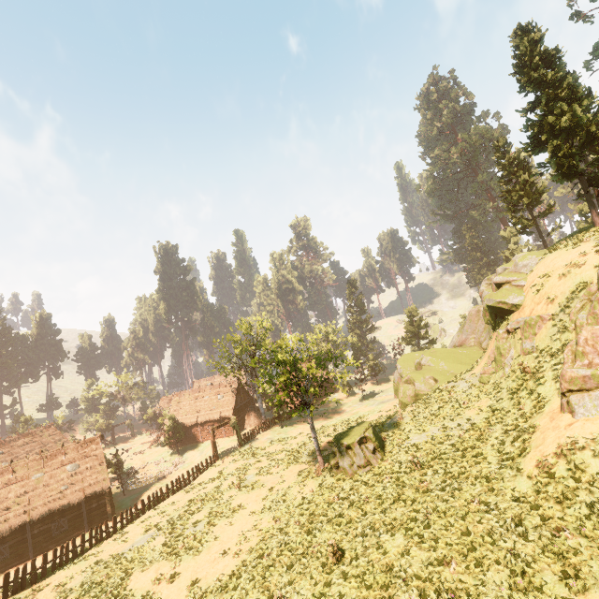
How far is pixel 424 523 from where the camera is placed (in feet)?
41.1

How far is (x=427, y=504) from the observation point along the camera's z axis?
44.1 ft

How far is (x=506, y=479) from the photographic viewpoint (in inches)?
498

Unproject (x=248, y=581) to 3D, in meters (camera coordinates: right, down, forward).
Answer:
(-2.45, 13.57, 14.40)

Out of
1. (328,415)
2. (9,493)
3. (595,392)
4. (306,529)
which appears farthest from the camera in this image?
(328,415)

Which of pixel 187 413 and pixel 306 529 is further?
pixel 187 413

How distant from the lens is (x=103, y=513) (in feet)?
98.4

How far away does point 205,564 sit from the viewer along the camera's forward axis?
17.2 meters

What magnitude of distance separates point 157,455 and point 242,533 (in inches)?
1391

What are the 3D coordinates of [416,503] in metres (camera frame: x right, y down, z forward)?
(5.53, 9.58, 14.10)

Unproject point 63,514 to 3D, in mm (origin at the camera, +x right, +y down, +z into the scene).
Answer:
(-22266, 20238, 28219)

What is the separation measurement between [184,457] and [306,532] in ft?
115

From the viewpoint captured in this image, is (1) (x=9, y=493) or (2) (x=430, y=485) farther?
(1) (x=9, y=493)

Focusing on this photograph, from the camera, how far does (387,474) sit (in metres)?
18.0

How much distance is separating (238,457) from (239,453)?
1177 mm

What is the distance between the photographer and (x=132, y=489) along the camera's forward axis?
37.8 metres

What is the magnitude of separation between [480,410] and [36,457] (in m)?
41.1

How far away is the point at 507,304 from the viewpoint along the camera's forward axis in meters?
21.8

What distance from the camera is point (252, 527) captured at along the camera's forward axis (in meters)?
19.0

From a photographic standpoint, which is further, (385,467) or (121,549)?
(121,549)

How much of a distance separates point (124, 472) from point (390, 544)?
147 feet

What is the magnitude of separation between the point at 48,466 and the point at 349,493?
31469 mm

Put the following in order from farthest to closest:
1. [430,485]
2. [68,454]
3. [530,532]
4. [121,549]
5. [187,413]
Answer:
[187,413] → [68,454] → [121,549] → [430,485] → [530,532]
